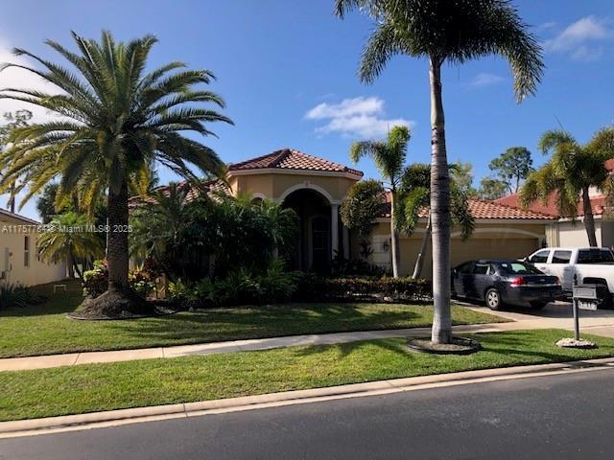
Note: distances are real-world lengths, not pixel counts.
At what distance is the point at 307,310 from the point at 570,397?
8.11 m

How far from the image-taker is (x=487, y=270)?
630 inches

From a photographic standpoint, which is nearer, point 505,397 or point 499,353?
point 505,397

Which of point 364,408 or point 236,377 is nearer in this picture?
point 364,408

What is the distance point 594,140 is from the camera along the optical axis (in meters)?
19.9

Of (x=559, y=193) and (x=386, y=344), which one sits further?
(x=559, y=193)

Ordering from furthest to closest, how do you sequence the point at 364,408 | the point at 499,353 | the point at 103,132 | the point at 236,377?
the point at 103,132 > the point at 499,353 > the point at 236,377 > the point at 364,408

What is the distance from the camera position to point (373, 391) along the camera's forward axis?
23.3 feet

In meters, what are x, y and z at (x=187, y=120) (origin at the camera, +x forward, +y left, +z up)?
(14.52, 3.32, 3.06)

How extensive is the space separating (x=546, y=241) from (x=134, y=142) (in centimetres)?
1893

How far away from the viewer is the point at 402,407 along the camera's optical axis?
6352mm

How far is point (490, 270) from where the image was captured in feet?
52.0

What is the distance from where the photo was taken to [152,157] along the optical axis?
12773 millimetres

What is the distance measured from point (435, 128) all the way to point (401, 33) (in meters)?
1.96

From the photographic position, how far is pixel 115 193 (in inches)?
506

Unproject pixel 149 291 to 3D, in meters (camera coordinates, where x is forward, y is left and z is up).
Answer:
(16.66, 5.04, -1.98)

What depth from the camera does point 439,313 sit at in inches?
374

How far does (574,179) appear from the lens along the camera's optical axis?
19078 mm

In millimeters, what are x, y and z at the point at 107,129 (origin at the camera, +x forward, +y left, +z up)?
(13609, 5195, 2616)

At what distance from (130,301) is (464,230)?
10747mm

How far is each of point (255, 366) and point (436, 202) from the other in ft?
14.2

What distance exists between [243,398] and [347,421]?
1.56m

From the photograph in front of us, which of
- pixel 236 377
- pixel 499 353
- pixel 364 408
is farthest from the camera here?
pixel 499 353
